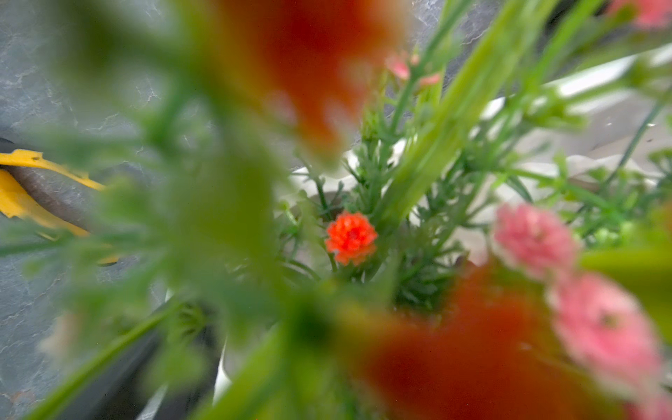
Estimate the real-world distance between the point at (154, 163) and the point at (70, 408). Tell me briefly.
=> Going straight from the point at (154, 163) to the point at (70, 408) covers 50 mm.
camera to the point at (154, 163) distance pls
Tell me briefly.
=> The point at (154, 163) sits 52 mm from the camera.
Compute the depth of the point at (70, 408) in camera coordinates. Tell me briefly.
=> The point at (70, 408) has a depth from the camera of 48 mm.
